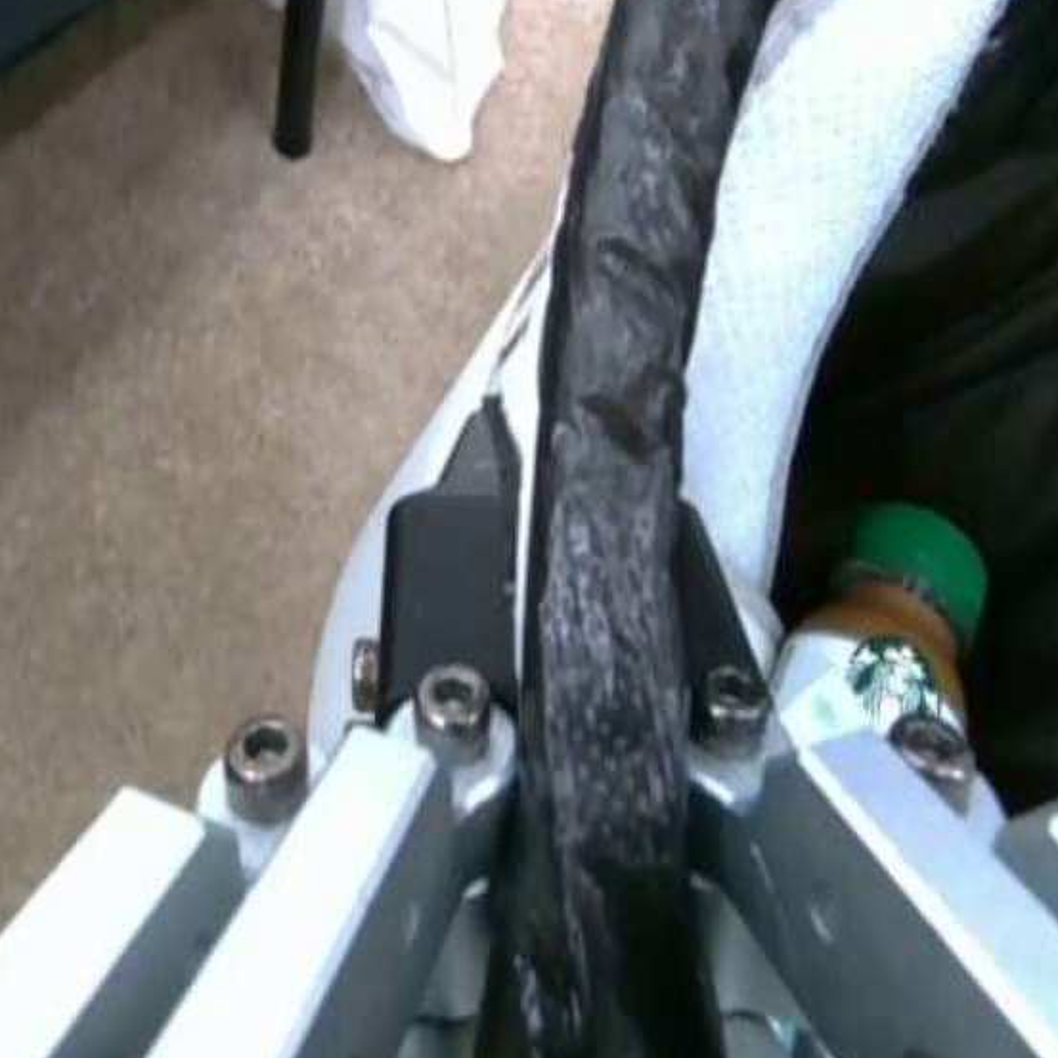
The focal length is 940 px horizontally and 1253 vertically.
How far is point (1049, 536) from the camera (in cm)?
25.2
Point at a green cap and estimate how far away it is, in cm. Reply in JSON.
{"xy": [905, 544], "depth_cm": 26.1}
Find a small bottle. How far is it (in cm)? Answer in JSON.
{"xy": [867, 639], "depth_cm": 24.4}
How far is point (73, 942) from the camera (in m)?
0.072
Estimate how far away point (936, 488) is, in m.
0.263
